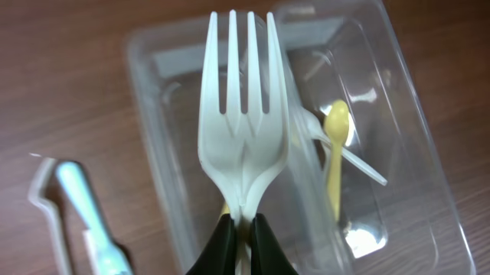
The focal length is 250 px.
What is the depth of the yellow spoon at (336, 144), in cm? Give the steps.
Actual size ≈ 15.7 cm
Edges: (336, 101), (336, 220)
Size in pixels = 220 − 101 = 119 px
Distance from the camera = focal length × actual size / size in pixels = 250 × 15.7 / 119 = 33.0 cm
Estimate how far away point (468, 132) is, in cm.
38.8
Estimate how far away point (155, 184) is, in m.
0.295
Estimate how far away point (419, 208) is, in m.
0.353
